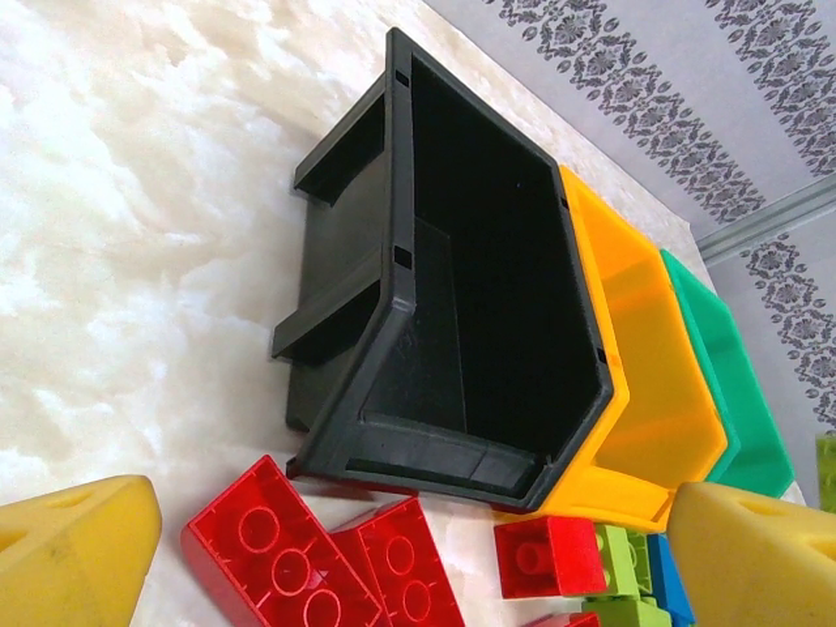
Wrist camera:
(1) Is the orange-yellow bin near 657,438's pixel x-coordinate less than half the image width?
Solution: No
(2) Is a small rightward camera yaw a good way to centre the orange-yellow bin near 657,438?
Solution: Yes
